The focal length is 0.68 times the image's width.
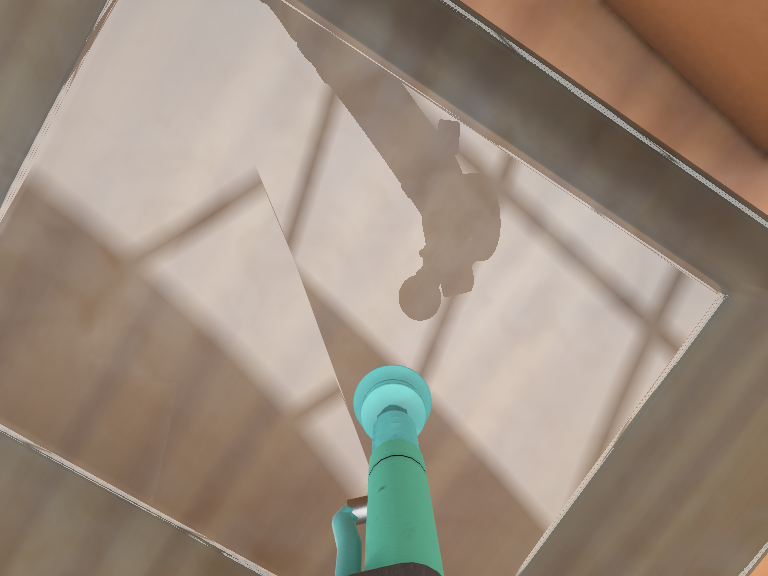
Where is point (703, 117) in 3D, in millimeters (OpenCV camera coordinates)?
(184, -98, 310)

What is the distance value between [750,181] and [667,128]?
60mm

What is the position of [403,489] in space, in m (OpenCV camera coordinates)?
(0.005, 0.053, 0.141)

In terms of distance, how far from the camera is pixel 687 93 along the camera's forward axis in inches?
12.11

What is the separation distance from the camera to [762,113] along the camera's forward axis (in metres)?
0.280

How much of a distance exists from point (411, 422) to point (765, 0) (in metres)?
0.221

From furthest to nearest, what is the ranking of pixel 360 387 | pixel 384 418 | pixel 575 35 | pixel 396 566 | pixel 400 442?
1. pixel 575 35
2. pixel 360 387
3. pixel 384 418
4. pixel 400 442
5. pixel 396 566

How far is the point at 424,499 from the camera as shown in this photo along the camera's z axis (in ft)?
0.462

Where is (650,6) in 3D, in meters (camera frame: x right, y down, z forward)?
(0.134, -0.141, 0.271)

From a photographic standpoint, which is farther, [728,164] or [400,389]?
[728,164]

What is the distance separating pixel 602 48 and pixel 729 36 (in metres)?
0.067

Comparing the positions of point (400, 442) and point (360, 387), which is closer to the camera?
point (400, 442)

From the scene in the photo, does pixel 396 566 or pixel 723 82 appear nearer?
pixel 396 566

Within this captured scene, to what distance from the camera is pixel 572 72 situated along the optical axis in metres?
0.305

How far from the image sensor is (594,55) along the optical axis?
30.3 centimetres

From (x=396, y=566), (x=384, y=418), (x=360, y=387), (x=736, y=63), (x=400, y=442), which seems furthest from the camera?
(x=736, y=63)

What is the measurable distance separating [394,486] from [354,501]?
15 mm

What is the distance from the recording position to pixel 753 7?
8.88 inches

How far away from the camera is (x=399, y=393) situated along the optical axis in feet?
0.689

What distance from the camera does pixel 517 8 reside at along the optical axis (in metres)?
0.299

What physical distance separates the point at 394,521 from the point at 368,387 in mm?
96

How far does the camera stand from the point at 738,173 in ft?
1.035

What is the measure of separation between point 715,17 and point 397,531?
0.263 meters
